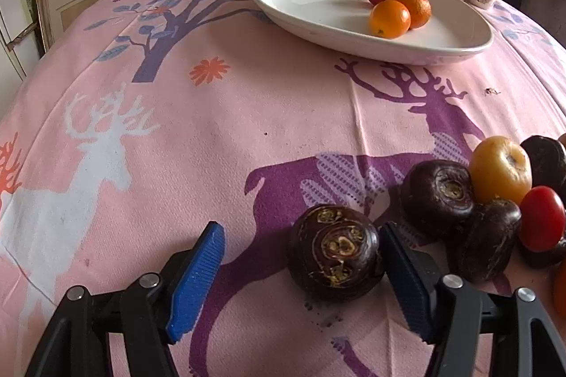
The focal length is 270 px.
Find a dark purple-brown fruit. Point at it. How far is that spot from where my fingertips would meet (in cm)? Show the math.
Where the fingertips would meet: pixel (300, 230), depth ≈ 13.1 cm
Dark purple-brown fruit: pixel (335, 262), depth ≈ 9.5 cm
Forward = object depth - fingertip depth = 9.5 - 13.1 = -3.6 cm
Right of the fingertips ≈ 1.3 cm
Down from the fingertips ≈ 0.3 cm
Straight-line distance = √(forward² + right² + down²) = √((-3.6)² + 1.3² + 0.3²) = 3.8 cm
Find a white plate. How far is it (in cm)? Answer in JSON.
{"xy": [316, 1], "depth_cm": 27.7}
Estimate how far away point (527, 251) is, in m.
0.11
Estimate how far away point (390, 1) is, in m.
0.20
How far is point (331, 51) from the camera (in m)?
0.22
